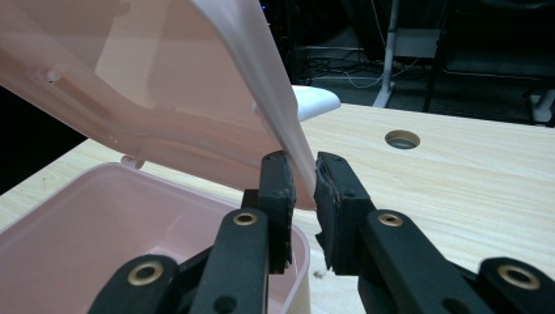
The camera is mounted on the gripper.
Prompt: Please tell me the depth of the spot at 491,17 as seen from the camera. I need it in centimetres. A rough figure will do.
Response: 94 centimetres or so.

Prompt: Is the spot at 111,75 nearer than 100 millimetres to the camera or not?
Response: no

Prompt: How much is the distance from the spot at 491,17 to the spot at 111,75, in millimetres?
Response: About 1198 millimetres, straight-line.

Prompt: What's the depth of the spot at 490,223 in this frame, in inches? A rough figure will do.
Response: The depth is 12 inches.

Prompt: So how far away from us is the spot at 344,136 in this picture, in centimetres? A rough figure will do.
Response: The depth is 45 centimetres.

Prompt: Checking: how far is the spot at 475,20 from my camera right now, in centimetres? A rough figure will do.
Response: It's roughly 96 centimetres from the lens.

